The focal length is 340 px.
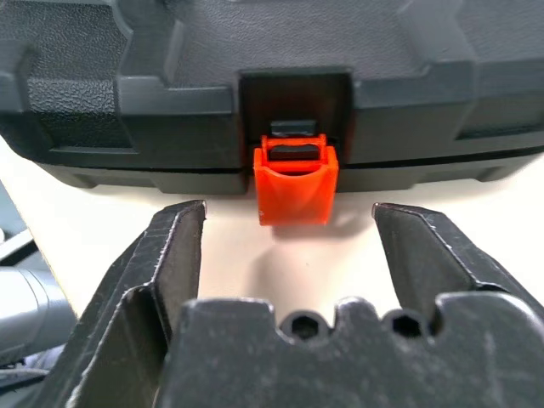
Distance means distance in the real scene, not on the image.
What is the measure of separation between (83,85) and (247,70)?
0.052 metres

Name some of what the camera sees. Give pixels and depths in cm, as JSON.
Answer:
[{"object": "orange latch", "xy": [292, 186], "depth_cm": 11.0}]

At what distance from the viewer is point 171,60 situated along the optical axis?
0.107m

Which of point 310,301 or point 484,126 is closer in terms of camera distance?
point 484,126

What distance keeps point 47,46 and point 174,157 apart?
0.058 metres

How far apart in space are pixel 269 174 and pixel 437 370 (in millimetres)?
72

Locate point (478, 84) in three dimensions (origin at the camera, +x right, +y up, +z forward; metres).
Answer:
(0.064, 0.036, 0.102)

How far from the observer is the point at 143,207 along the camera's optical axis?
153mm

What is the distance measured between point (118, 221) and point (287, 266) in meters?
0.078

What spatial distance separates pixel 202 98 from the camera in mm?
101

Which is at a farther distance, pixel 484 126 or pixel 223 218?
pixel 223 218

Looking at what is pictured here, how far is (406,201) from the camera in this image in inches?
5.77

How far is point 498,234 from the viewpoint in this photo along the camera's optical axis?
14.2 cm

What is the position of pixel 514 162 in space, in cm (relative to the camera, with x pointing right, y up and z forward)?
(9.6, 1.5, 13.0)

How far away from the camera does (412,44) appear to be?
10.6cm

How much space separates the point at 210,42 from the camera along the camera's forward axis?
111 millimetres

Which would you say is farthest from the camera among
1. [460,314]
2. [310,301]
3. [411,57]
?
[310,301]

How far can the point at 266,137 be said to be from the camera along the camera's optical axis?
4.48 inches
